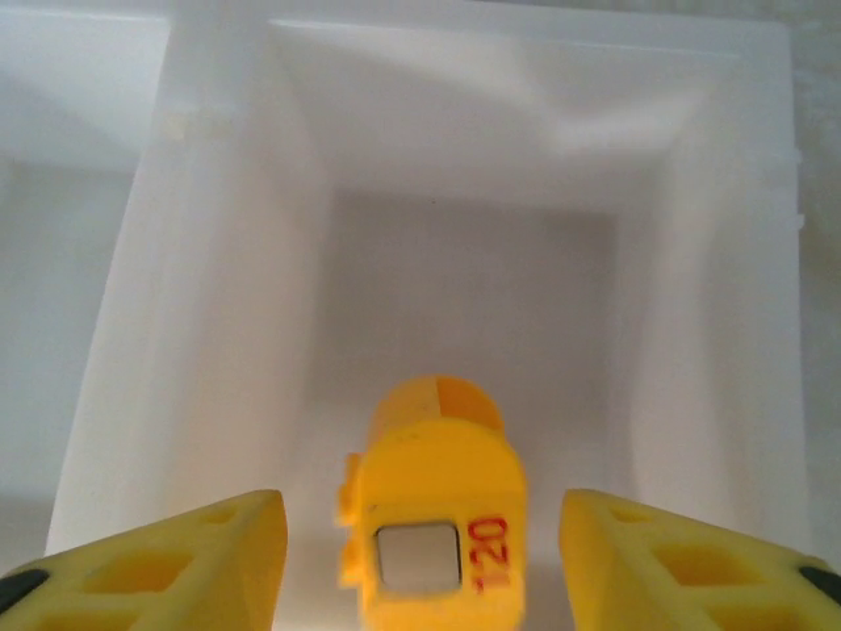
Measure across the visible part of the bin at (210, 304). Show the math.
True size ≈ 13.1 cm
Edge pixels: (100, 310), (797, 324)
Size in pixels = √((797 - 100)² + (324 - 310)²) = 697 px
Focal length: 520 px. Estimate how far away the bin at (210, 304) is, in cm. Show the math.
Distance = focal length × true size / size in pixels = 520 × 13.1 / 697 = 9.8 cm
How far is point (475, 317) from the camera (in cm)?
17.2
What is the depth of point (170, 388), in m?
0.09
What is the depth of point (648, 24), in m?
0.11
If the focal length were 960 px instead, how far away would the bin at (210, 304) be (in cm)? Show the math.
Distance = focal length × true size / size in pixels = 960 × 13.1 / 697 = 18.0 cm
